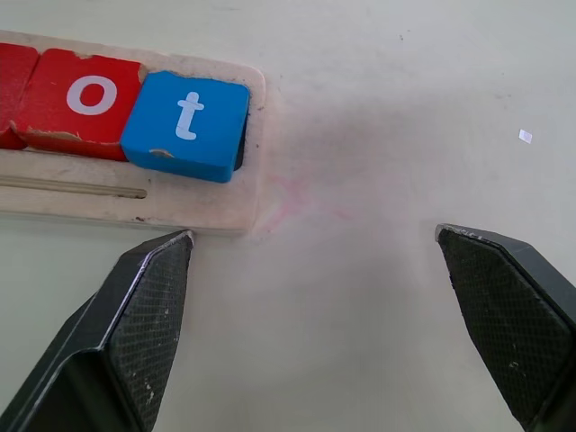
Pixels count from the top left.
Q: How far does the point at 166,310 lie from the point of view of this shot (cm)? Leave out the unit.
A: 7.6
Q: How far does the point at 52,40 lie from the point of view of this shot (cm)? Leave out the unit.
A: 11.6
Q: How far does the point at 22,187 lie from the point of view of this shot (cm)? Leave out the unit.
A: 9.9
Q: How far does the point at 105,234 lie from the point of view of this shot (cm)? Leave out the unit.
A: 9.8
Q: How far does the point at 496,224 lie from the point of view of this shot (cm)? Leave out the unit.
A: 11.8
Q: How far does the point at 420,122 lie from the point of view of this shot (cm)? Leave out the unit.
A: 13.1
